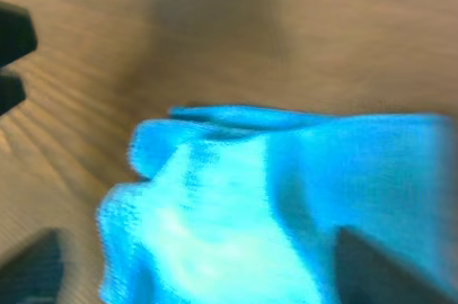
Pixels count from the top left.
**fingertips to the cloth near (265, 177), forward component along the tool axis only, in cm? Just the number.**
6.9

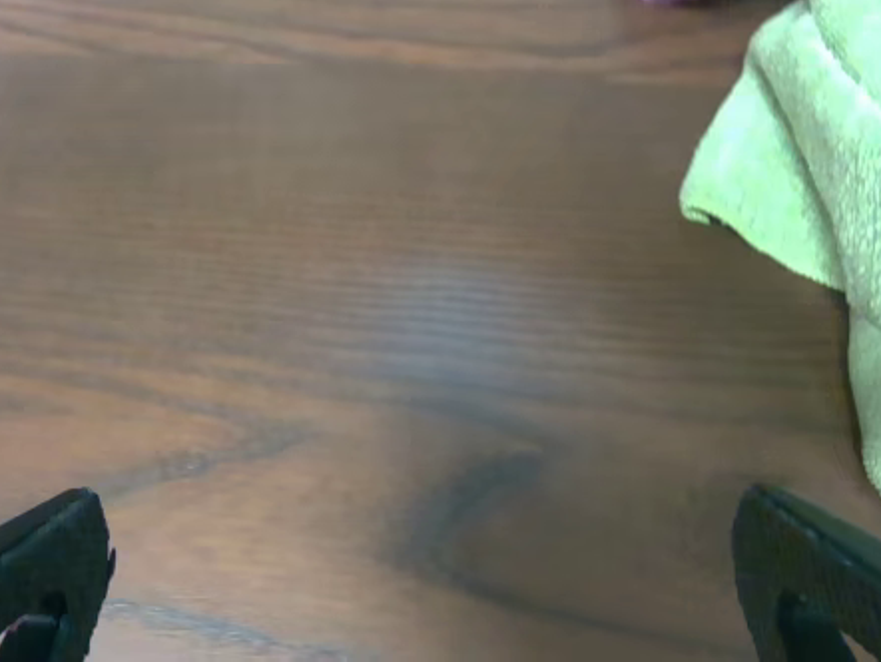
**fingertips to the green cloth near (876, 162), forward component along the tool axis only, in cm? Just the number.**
12.7

